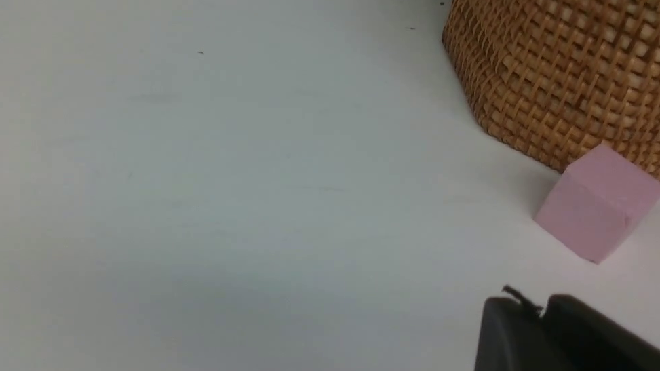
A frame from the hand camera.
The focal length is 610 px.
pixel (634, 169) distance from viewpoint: 11.4in
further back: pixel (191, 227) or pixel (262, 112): pixel (262, 112)
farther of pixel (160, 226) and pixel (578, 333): pixel (160, 226)
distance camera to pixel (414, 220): 11.3in
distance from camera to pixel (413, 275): 10.4in
